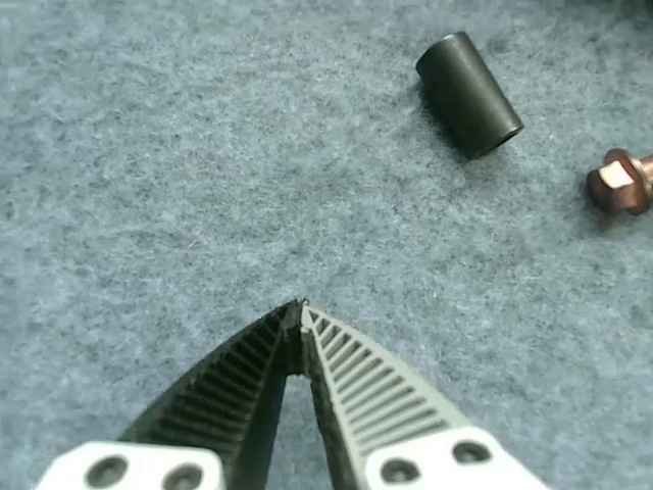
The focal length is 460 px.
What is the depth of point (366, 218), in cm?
14.3
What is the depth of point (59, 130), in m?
0.15
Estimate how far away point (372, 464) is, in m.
0.07
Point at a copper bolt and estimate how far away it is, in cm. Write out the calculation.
Position in the image: (619, 186)
Opposite edges: (619, 149), (619, 209)
Apparent size = 209 − 149 = 60 px
Physical size ≈ 1.7 cm
Distance from the camera = focal length × physical size ÷ apparent size = 460 × 1.7 ÷ 60 = 13.0 cm
